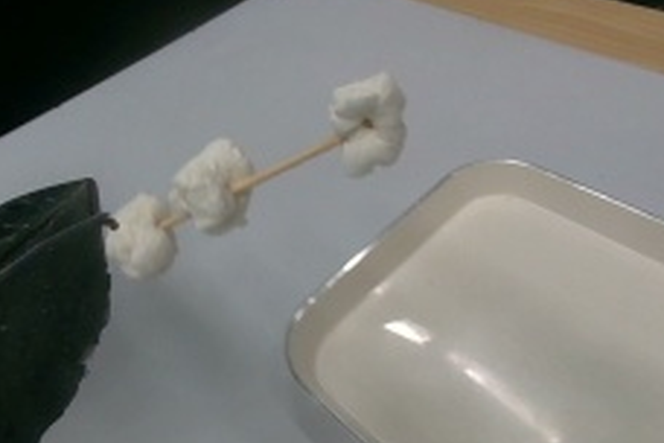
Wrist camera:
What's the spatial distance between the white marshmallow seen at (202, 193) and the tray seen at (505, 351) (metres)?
0.152 m
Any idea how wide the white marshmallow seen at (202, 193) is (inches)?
0.8 in
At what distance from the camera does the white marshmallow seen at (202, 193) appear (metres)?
0.158 m
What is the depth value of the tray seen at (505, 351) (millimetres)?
252 mm
